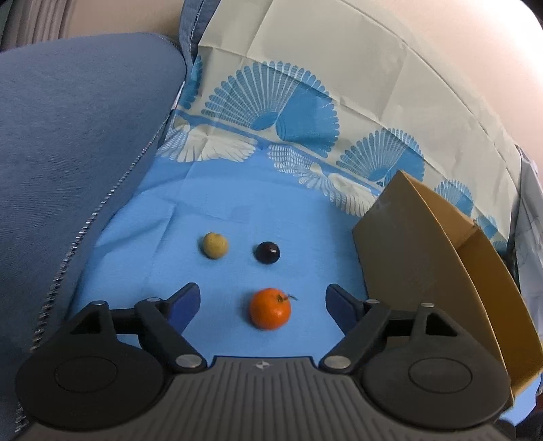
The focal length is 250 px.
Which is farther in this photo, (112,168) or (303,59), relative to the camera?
(303,59)

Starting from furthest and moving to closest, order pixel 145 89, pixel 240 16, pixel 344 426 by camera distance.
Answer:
1. pixel 240 16
2. pixel 145 89
3. pixel 344 426

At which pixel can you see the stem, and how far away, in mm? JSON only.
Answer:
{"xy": [284, 299], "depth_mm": 217}

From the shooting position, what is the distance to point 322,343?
234mm

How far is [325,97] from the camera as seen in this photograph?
0.45 m

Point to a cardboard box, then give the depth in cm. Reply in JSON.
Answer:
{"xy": [441, 271], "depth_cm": 21.3}

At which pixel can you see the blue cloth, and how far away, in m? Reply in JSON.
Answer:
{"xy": [237, 217], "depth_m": 0.315}

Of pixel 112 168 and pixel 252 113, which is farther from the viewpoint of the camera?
pixel 252 113

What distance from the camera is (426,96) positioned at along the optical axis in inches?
17.96

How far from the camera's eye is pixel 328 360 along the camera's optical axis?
0.06 m

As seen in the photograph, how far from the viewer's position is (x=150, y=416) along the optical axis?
38 millimetres

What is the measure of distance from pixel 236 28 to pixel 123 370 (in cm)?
50.3

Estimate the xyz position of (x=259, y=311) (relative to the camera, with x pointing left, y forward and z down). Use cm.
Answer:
(0.4, 20.8, 7.2)

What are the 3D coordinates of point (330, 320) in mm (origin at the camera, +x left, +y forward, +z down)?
(-73, 261, 103)

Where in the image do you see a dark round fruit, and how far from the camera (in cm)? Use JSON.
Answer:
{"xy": [267, 252], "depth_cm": 27.6}

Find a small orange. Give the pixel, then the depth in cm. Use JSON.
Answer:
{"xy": [270, 309], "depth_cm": 20.7}

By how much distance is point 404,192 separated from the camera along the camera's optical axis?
0.31 m

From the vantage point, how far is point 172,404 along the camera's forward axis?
0.04m

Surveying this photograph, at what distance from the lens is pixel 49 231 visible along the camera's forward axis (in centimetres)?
11.3

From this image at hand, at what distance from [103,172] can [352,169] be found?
0.49m

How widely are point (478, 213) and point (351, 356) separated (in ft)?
3.13

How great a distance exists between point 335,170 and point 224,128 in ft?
0.83

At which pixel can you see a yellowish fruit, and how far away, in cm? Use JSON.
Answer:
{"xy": [214, 245], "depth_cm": 24.8}
